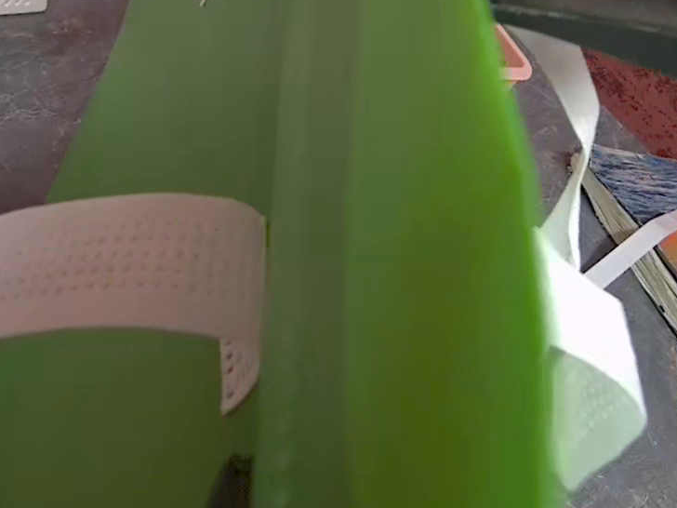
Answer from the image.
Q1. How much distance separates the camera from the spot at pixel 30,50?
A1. 0.366 meters

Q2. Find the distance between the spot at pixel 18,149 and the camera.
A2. 0.327 meters

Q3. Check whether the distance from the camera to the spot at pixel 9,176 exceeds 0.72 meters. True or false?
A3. false

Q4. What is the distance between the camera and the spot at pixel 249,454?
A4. 0.101 meters

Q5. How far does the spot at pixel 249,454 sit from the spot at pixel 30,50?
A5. 0.354 meters

